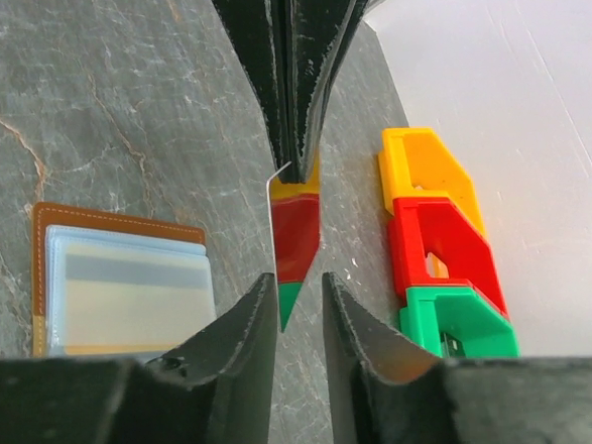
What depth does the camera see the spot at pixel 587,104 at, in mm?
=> Around 641 millimeters.
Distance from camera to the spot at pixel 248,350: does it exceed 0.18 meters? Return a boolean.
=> false
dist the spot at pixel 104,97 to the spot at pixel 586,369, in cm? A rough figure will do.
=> Roughly 30 centimeters in a straight line.
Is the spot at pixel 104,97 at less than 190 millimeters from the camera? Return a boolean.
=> false
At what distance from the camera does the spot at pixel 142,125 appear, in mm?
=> 295 millimeters from the camera.
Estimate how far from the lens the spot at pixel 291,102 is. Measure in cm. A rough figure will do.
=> The spot at pixel 291,102 sits about 15 centimeters away.
